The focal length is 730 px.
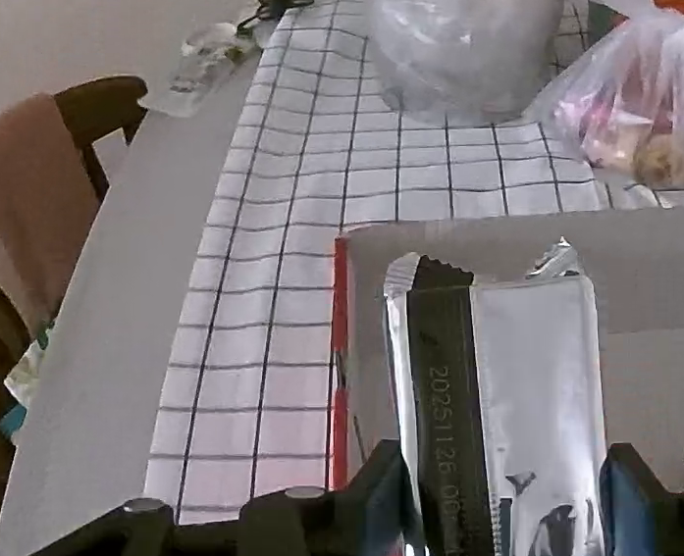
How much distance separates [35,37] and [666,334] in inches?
40.68

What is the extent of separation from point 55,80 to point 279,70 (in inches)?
20.52

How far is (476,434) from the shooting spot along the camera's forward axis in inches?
5.07

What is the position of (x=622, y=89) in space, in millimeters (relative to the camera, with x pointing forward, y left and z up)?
(600, -243, 169)

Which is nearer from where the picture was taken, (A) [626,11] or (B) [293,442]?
(B) [293,442]

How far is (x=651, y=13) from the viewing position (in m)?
0.555

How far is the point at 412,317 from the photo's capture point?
13.5cm

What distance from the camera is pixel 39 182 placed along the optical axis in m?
0.807

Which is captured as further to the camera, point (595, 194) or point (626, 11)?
point (595, 194)

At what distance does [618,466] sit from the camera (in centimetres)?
11.7

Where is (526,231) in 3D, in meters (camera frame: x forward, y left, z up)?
(0.445, -0.114, 0.029)

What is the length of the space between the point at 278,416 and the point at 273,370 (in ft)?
0.131

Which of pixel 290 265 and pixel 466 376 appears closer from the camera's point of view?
pixel 466 376

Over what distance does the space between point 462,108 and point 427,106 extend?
3.7 centimetres

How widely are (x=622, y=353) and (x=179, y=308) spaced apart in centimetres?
34.0

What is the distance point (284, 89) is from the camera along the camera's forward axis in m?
0.794

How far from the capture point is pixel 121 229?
2.170 ft

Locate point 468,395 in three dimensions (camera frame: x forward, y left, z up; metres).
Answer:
(0.131, -0.023, -0.021)

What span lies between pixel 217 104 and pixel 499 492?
744mm

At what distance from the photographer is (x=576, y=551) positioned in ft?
0.395

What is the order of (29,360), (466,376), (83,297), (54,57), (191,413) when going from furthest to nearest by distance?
(54,57)
(29,360)
(83,297)
(191,413)
(466,376)

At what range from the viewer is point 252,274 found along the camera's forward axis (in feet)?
1.940

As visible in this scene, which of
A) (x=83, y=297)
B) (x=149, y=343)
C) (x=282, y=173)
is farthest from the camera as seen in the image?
(x=282, y=173)
